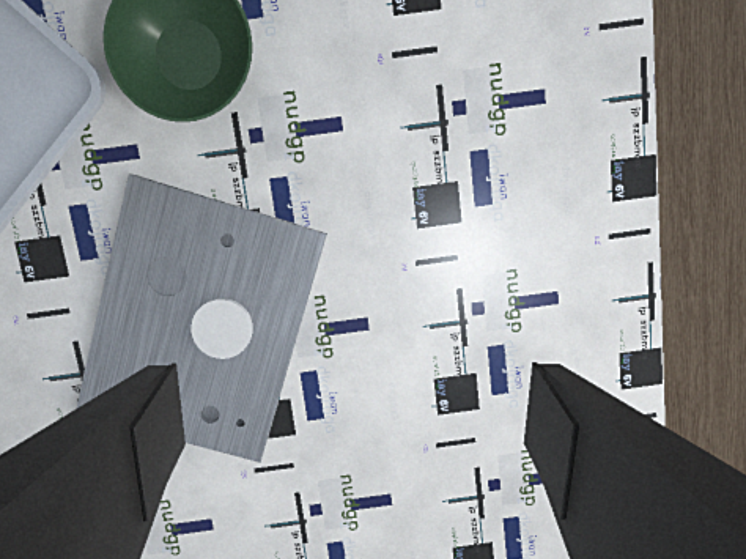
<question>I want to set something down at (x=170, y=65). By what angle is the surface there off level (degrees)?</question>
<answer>0</answer>
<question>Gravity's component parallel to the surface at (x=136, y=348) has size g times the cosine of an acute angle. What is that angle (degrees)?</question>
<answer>90</answer>
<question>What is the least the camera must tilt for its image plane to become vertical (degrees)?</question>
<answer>82</answer>
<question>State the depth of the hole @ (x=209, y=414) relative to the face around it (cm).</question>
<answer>1</answer>
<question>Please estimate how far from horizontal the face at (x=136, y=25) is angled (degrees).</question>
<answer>48</answer>
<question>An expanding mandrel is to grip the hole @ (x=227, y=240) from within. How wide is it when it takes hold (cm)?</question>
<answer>1</answer>
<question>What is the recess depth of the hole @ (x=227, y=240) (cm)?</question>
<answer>1</answer>
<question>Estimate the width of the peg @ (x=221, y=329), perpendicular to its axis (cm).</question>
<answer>5</answer>
